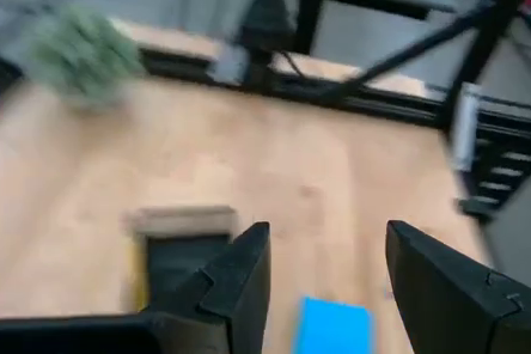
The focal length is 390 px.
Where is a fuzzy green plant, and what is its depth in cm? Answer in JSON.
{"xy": [87, 55], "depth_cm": 50.6}
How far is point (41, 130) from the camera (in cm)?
54.7
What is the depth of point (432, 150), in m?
0.687
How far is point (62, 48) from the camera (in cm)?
50.1
